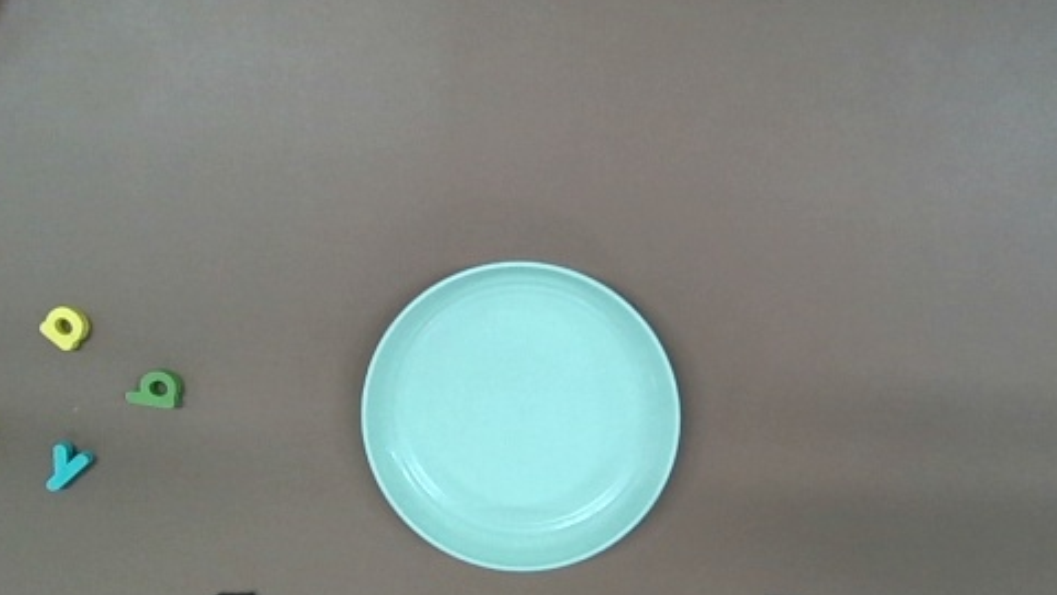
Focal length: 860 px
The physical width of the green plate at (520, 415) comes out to 20 centimeters.
